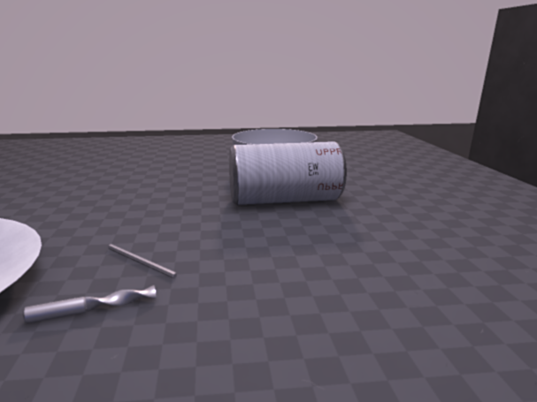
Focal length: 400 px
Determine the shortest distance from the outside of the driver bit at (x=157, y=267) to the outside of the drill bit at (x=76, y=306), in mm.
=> Roughly 23mm.
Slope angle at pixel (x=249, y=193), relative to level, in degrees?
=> Roughly 70 degrees.
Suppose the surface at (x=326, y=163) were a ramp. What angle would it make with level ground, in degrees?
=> Roughly 58 degrees.
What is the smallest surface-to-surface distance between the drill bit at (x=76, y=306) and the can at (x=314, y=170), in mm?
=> Roughly 164mm.
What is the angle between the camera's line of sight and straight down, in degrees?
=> Roughly 70 degrees.
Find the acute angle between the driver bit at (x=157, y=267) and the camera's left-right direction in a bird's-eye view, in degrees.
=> Roughly 35 degrees.
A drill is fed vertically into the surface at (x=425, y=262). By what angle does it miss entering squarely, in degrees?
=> Roughly 0 degrees.
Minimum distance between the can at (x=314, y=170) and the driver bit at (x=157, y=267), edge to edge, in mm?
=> Roughly 131mm.
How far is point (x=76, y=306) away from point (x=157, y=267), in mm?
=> Roughly 70mm.
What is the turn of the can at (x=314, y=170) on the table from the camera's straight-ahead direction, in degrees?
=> Roughly 80 degrees.
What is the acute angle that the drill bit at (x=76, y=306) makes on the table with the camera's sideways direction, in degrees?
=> Roughly 22 degrees.
